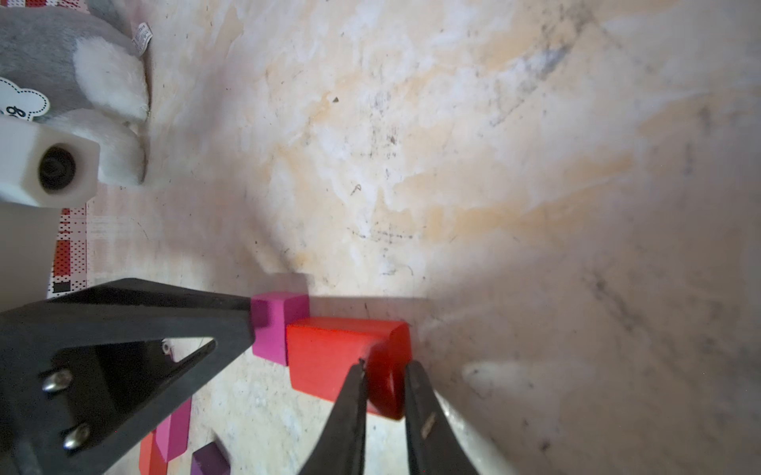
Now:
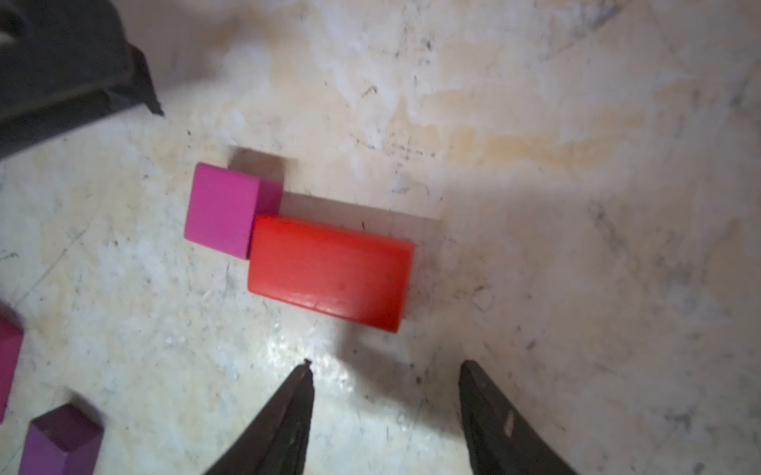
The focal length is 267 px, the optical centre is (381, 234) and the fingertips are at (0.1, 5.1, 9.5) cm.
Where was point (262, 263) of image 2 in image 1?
[295, 366]
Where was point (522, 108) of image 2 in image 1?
[484, 177]
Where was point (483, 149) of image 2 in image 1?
[453, 225]
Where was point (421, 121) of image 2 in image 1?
[397, 207]
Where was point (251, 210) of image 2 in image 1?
[283, 321]
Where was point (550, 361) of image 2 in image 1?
[571, 469]
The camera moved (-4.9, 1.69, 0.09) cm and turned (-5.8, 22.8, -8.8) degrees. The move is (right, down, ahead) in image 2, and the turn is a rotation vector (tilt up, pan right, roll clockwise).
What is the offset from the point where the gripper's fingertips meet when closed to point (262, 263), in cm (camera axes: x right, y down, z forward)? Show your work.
Match in image 1: (295, 366)
Lens distortion: small
Without the rotation = (295, 366) rotated by (5.8, -22.8, 8.8) degrees = (137, 337)
Shift in x = 137 - 262 = -125 px
Pixels from centre = 137 - 381 = -244 px
Depth = (focal length × move right - pixels from centre × move ahead) / shift = (267 × (-4.9) - (-244) × 0.09) / (-125) = (-1308.3 - (-21.96)) / (-125) = -1286.34 / (-125) = 10.3 cm
Right of the camera = (x - centre x) × depth / focal length = (262 - 381) × 10.3 / 267 = -4.6 cm
Down from the camera = (y - centre y) × depth / focal length = (263 - 234) × 10.3 / 267 = 1.1 cm
Offset = (right, down, depth) - fingertips = (-4.6, 1.1, 10.3) - (0.1, 5.1, 9.5) = (-4.7, -4.0, 0.8) cm
Is that point where the fingertips would close? no
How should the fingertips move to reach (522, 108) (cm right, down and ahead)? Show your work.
Match in image 1: (484, 177)
Lens distortion: small
Without the rotation = (484, 177) rotated by (5.8, -22.8, 8.8) degrees = (383, 161)
Shift in x = 383 - 522 = -139 px
Pixels from centre = 383 - 381 = 2 px
Depth = (focal length × move right - pixels from centre × move ahead) / shift = (267 × (-4.9) - 2 × 0.09) / (-139) = (-1308.3 - 0.18) / (-139) = -1308.48 / (-139) = 9.4 cm
Right of the camera ≈ 5.0 cm
Down from the camera ≈ -4.2 cm
Offset = (right, down, depth) - fingertips = (5.0, -4.2, 9.4) - (0.1, 5.1, 9.5) = (4.9, -9.3, -0.1) cm
Is that point where the fingertips would close? no
